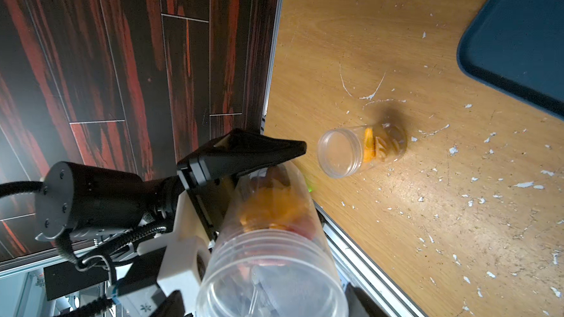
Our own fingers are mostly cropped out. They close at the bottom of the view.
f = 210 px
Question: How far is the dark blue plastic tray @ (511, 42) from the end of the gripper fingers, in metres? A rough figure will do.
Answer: 0.35

